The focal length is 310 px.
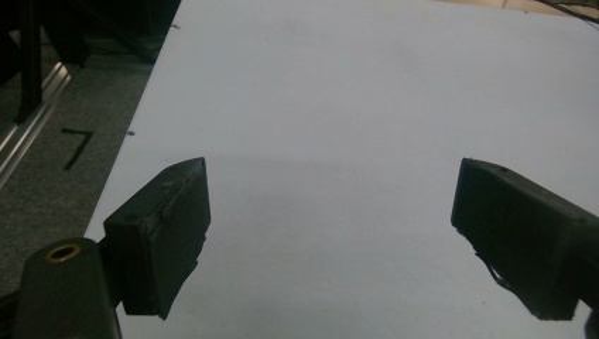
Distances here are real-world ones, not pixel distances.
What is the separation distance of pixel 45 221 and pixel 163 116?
26.92 inches

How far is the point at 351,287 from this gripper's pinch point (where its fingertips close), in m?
0.058

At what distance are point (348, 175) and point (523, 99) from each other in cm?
20.2

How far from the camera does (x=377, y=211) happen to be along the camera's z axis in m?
0.166

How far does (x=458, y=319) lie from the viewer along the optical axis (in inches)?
5.31

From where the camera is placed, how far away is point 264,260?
0.454ft

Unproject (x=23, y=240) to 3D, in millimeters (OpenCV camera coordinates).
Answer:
(-570, 147, 628)

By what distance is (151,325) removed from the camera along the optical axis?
115 millimetres

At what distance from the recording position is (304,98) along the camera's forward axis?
0.219 metres

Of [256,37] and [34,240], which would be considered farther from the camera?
[34,240]

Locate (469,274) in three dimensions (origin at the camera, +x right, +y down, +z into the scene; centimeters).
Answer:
(8.4, 5.2, 15.0)

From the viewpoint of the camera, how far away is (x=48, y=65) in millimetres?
996

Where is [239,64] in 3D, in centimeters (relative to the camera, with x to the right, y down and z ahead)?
(-4.6, -8.1, 23.4)

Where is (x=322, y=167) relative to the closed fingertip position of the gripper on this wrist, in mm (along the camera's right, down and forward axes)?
(4, -3, 69)

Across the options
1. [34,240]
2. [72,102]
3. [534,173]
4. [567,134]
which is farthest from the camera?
[72,102]

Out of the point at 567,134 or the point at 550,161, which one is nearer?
the point at 550,161

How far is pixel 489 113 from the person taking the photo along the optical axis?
0.246 meters

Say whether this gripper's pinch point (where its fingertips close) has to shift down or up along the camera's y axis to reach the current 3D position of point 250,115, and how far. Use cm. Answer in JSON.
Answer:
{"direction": "up", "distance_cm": 3.7}

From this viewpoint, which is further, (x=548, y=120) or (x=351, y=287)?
(x=548, y=120)

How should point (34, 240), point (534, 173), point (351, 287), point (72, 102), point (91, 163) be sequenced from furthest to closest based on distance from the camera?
1. point (72, 102)
2. point (91, 163)
3. point (34, 240)
4. point (534, 173)
5. point (351, 287)

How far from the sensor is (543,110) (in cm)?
26.3

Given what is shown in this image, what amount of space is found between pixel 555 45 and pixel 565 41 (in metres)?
0.028

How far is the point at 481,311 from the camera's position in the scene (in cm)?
13.9

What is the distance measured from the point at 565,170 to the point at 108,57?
126.2 centimetres

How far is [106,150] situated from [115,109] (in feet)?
0.533

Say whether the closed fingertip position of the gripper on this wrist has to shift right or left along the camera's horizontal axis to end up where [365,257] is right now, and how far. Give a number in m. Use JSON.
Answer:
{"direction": "right", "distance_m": 0.022}

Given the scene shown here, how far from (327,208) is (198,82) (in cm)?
12.7
